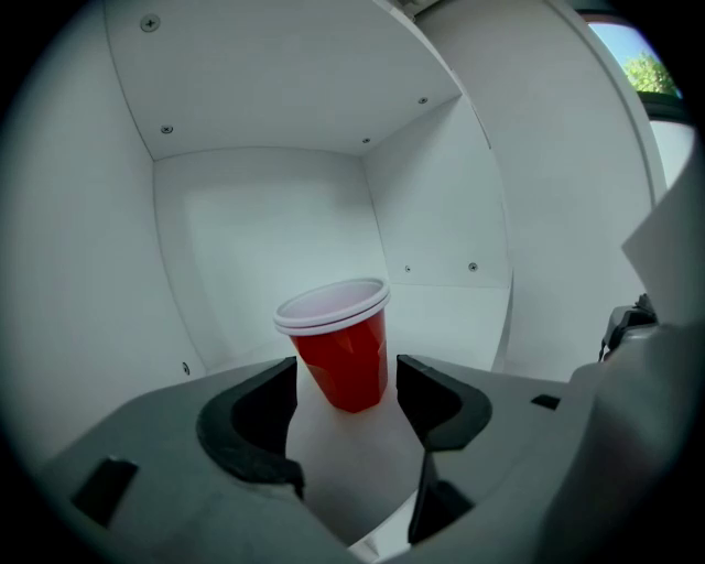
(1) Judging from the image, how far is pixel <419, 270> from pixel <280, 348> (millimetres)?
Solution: The distance is about 284 mm.
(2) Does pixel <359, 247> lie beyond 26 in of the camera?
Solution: no
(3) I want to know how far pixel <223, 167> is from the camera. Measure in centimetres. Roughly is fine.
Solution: Pixel <223, 167> sits about 17 cm away.
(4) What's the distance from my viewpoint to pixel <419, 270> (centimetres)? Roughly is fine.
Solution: Close to 32 cm.
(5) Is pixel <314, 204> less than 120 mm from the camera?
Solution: no
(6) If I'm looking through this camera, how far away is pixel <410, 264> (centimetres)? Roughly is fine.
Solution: About 34 cm.
